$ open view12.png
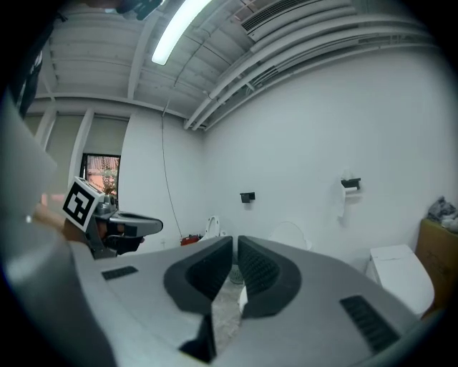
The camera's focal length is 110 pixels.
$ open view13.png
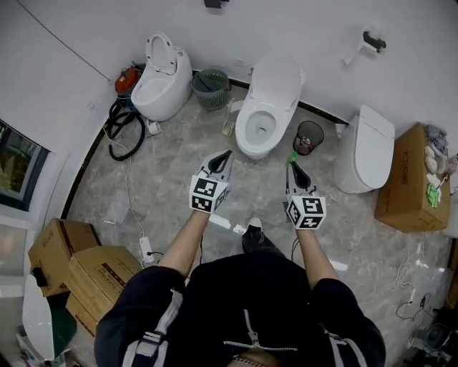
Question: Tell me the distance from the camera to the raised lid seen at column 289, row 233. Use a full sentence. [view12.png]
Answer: Seen from the camera, the raised lid seen at column 289, row 233 lies at a depth of 0.78 meters.

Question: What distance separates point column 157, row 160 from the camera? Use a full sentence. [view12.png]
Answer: Point column 157, row 160 sits 1.70 meters from the camera.

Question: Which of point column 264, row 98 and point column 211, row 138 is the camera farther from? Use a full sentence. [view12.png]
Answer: Of point column 264, row 98 and point column 211, row 138, the one sitting further away is point column 211, row 138.

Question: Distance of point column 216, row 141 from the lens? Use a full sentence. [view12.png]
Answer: The camera is separated from point column 216, row 141 by 2.07 meters.

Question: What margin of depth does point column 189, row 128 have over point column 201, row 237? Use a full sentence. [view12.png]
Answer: Depth-wise, point column 189, row 128 exceeds point column 201, row 237 by 0.44 meters.

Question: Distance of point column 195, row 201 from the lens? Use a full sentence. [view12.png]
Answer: Along the camera's viewing axis, point column 195, row 201 is 2.07 meters out.

